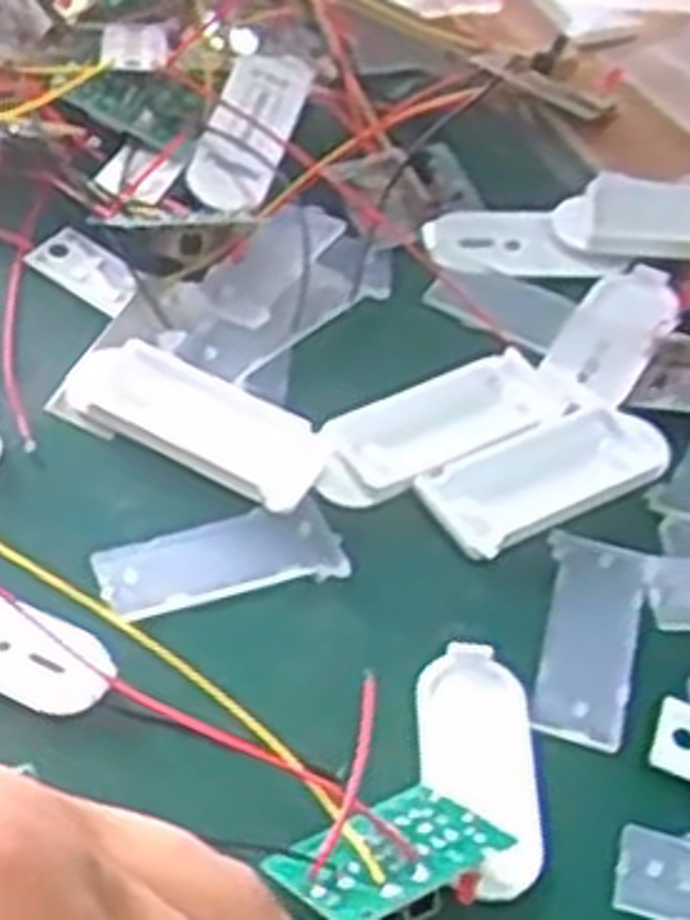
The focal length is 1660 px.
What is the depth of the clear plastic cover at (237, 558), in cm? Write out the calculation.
Endpoints: (98, 590), (340, 537)
Real span ≈ 4.9 cm
Span in the image = sqrt((340 - 98)^2 + (590 - 537)^2) = 248 px
Depth = focal length * real span / span in the image = 1660 * 4.9 / 248 = 32.8 cm
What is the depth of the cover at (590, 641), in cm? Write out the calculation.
Endpoints: (600, 541), (578, 745)
Real span ≈ 4.0 cm
Span in the image = sqrt((600 - 578)^2 + (745 - 541)^2) = 205 px
Depth = focal length * real span / span in the image = 1660 * 4.0 / 205 = 32.4 cm
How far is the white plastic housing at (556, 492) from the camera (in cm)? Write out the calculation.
Endpoints: (439, 524), (653, 424)
Real span ≈ 4.9 cm
Span in the image = sqrt((653 - 439)^2 + (524 - 424)^2) = 236 px
Depth = focal length * real span / span in the image = 1660 * 4.9 / 236 = 34.5 cm
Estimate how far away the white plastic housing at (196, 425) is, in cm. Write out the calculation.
Endpoints: (79, 362), (317, 479)
Real span ≈ 5.5 cm
Span in the image = sqrt((317 - 79)^2 + (479 - 362)^2) = 265 px
Depth = focal length * real span / span in the image = 1660 * 5.5 / 265 = 34.5 cm
